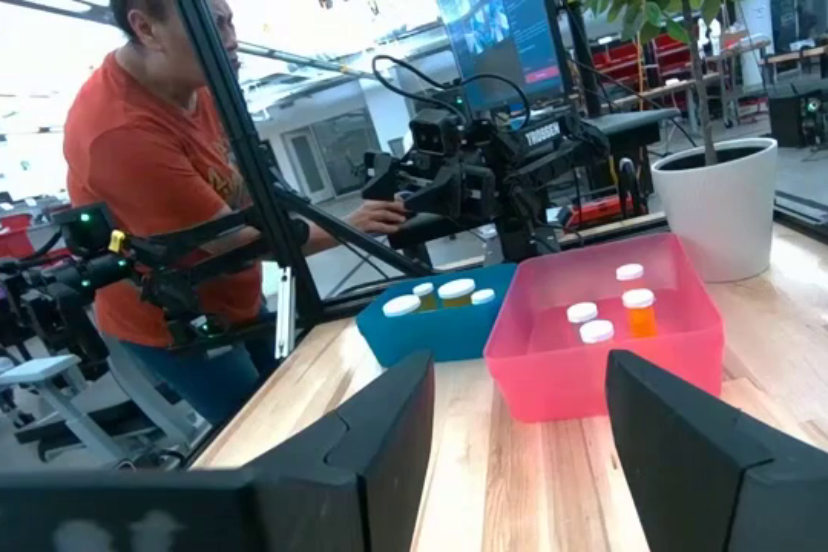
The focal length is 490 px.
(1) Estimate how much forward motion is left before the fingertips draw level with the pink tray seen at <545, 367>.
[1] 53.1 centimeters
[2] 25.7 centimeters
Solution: 2
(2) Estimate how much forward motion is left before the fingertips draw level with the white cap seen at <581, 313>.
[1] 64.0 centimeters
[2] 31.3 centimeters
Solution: 2
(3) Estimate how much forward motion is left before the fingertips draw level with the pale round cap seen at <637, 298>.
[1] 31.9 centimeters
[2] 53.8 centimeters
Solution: 1
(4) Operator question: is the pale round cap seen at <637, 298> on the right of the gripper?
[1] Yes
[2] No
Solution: 1
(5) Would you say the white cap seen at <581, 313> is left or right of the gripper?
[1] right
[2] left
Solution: 1
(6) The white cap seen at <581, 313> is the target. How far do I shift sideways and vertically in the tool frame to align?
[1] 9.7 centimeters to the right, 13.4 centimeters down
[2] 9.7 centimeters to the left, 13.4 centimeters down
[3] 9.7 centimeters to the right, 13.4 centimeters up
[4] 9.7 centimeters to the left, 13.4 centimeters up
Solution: 1
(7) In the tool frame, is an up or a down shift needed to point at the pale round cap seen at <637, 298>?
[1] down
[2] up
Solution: 1
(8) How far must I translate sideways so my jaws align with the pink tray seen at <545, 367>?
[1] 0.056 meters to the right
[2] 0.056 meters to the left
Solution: 1
